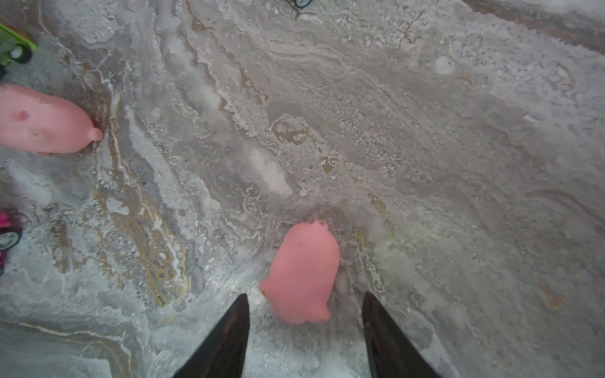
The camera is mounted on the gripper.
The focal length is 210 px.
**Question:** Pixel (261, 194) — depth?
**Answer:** ~124 mm

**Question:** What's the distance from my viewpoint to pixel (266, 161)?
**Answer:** ~125 mm

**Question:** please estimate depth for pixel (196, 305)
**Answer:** ~123 mm

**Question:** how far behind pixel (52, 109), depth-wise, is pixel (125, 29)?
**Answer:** ~25 mm

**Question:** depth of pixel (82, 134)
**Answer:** ~122 mm

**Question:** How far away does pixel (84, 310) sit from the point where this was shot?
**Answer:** ~128 mm

